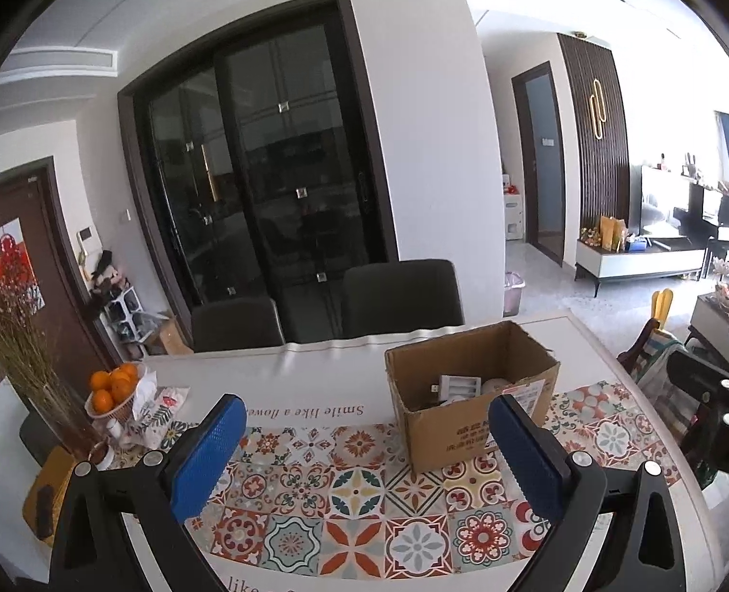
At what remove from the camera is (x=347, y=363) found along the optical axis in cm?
69.0

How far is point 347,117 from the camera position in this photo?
4.309ft

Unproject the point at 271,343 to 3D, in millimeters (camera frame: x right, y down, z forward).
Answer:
(-282, 141, 853)

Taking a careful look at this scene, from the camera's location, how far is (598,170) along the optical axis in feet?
5.993

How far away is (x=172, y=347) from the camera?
1744mm

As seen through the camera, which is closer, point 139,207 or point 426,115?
point 426,115

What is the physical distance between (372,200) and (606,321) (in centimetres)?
190.0

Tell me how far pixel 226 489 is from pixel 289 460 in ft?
0.447

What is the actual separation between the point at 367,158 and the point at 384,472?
1.397m

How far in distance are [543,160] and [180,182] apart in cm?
374.6

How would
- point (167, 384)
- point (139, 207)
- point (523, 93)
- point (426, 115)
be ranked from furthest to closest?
point (523, 93), point (139, 207), point (426, 115), point (167, 384)

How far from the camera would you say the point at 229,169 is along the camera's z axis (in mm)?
1480

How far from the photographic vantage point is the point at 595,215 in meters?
2.014

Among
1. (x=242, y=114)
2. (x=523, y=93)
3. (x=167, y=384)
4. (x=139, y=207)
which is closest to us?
(x=167, y=384)

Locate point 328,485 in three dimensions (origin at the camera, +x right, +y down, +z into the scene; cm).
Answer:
(-6.0, 30.4, 40.4)

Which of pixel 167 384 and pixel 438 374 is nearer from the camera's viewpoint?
pixel 438 374

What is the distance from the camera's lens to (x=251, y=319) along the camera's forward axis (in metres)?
0.865

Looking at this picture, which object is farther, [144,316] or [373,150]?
[144,316]

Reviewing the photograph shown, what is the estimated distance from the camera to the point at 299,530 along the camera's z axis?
0.329 meters

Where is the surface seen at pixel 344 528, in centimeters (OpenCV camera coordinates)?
(-3.0, 33.5, 32.9)

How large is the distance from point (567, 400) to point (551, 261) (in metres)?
2.895

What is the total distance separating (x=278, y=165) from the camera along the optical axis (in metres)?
1.463

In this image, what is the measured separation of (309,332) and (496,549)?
1.750 m
